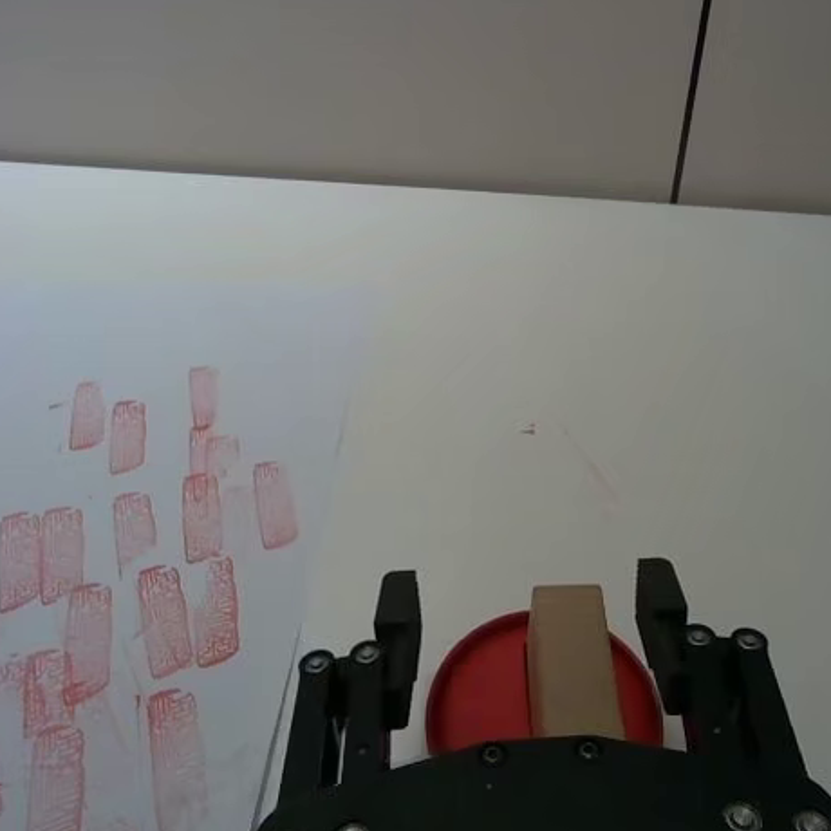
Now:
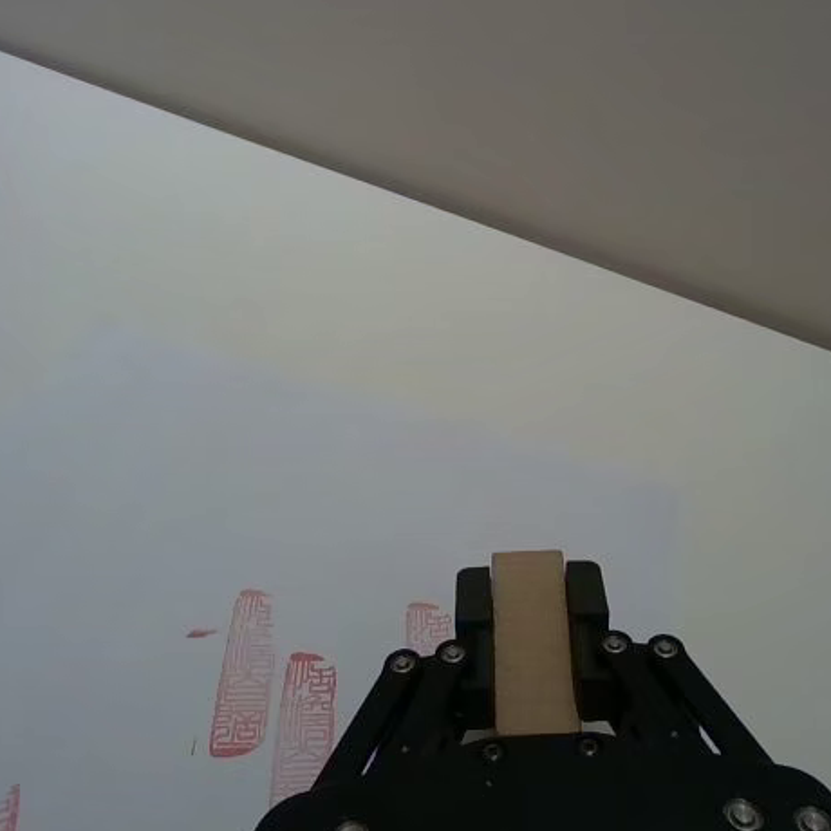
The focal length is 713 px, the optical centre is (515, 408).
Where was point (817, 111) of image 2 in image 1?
[407, 78]
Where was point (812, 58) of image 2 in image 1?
[388, 48]
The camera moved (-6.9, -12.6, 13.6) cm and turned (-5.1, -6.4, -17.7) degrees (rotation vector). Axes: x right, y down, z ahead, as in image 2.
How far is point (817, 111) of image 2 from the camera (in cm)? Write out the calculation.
Match in image 1: (407, 78)
Lens distortion: small
Corrected for the turn = (407, 78) rotated by (5.1, 6.4, 17.7) degrees = (603, -7)
Disparity in x = 603 - 817 = -214 px
Pixels from centre = 603 - 515 = 88 px
Depth = (focal length * move right - pixels from centre * move ahead) / disparity = (713 * (-6.9) - 88 * 13.6) / (-214) = (-4919.7 - 1196.8) / (-214) = -6116.5 / (-214) = 28.6 cm
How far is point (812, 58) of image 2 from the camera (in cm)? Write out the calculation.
Match in image 1: (388, 48)
Lens distortion: small
Corrected for the turn = (388, 48) rotated by (5.1, 6.4, 17.7) degrees = (594, -43)
Disparity in x = 594 - 812 = -218 px
Pixels from centre = 594 - 515 = 79 px
Depth = (focal length * move right - pixels from centre * move ahead) / disparity = (713 * (-6.9) - 79 * 13.6) / (-218) = (-4919.7 - 1074.4) / (-218) = -5994.1 / (-218) = 27.5 cm
